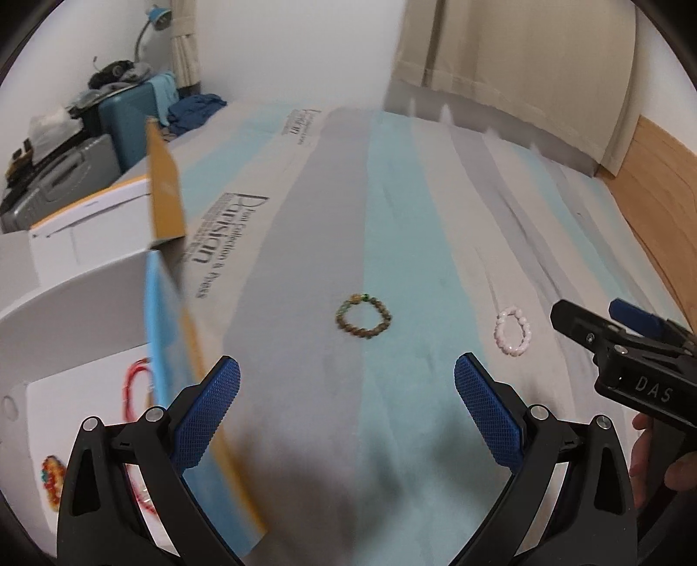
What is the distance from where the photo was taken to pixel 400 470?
0.194m

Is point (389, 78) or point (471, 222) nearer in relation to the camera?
point (471, 222)

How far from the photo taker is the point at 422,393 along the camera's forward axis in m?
0.245

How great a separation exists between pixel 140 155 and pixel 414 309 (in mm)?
997

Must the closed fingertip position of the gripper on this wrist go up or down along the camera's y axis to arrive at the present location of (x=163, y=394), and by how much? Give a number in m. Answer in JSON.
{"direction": "down", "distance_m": 0.024}

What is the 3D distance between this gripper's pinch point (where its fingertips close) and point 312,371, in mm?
134

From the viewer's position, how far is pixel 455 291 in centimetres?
34.8

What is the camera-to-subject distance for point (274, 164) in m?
0.569

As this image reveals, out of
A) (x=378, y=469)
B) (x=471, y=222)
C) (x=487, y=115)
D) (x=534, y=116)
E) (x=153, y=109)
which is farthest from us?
(x=487, y=115)

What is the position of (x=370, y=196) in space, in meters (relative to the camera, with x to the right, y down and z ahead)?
(0.045, -0.173, 0.499)

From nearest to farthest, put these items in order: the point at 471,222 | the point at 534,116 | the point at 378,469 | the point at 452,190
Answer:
1. the point at 378,469
2. the point at 471,222
3. the point at 452,190
4. the point at 534,116

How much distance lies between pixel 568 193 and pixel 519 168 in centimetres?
24.3

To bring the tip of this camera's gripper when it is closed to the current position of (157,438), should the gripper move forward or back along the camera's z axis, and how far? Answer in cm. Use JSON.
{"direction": "back", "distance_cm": 7.9}

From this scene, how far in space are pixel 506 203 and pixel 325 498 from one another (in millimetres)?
706

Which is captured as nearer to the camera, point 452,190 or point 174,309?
point 174,309

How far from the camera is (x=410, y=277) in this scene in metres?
0.357

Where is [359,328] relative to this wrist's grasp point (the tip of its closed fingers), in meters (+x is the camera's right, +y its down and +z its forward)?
(0.014, 0.011, 0.158)

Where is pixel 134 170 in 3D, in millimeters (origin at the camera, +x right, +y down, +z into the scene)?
(-627, -340, 550)

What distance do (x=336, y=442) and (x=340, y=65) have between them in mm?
1146

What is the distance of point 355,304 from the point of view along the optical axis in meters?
0.312

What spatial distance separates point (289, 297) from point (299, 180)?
0.314 meters

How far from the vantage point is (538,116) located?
71.9cm

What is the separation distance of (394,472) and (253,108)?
1110 mm

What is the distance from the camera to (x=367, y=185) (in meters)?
0.530

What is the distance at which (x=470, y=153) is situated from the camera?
0.742 m

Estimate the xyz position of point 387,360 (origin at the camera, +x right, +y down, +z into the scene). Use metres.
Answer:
(0.041, 0.077, 0.267)
